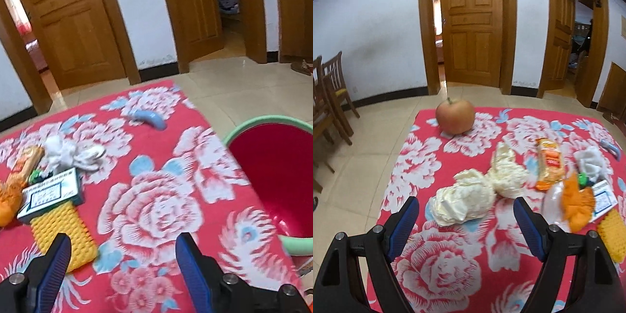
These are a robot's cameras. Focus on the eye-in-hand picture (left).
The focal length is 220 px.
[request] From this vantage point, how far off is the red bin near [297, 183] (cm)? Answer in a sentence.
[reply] The red bin near [297, 183] is at a depth of 37.9 cm.
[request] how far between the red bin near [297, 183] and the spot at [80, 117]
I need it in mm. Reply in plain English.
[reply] Straight-line distance, the red bin near [297, 183] to the spot at [80, 117]: 468 mm.
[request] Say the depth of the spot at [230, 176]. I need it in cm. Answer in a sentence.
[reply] The spot at [230, 176] is at a depth of 24.6 cm.
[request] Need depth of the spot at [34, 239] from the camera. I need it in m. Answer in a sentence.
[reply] The range from the camera to the spot at [34, 239] is 0.214 m.
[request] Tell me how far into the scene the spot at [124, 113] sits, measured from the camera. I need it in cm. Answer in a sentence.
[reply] The spot at [124, 113] appears at a camera distance of 39.0 cm.
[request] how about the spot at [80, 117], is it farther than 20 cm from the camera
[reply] Yes.
